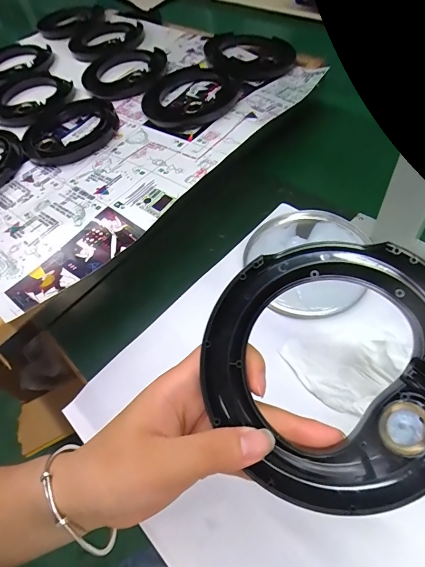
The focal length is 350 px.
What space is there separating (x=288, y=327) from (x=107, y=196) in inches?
9.38

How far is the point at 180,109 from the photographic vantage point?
46.5 cm

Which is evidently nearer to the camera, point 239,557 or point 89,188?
point 239,557

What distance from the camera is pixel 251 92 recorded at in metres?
0.464

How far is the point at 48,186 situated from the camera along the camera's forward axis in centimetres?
41.9

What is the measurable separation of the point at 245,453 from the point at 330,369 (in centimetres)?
15.6

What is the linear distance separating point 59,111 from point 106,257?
308 millimetres

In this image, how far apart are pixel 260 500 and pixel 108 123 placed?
45.7 cm

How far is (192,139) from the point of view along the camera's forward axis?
0.425 meters

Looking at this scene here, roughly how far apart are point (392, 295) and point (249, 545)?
21.0 cm

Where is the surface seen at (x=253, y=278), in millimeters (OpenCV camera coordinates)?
(21, -2, 180)

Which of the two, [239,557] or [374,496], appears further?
[239,557]

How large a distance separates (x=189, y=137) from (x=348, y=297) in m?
0.267

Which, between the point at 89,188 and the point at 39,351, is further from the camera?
the point at 39,351

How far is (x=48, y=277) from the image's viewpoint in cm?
32.7

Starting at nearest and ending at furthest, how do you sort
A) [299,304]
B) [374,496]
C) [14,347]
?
[374,496] < [299,304] < [14,347]

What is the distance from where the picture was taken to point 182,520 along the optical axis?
262 millimetres

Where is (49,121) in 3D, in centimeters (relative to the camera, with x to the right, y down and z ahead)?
(-23.3, -23.1, 49.4)

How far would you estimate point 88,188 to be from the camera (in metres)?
0.397

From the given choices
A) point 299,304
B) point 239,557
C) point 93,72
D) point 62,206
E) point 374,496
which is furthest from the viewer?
point 93,72

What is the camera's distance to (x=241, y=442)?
166 mm

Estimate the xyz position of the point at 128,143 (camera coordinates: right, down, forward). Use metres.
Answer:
(-0.107, -0.178, 0.444)

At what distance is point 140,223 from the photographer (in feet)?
1.141
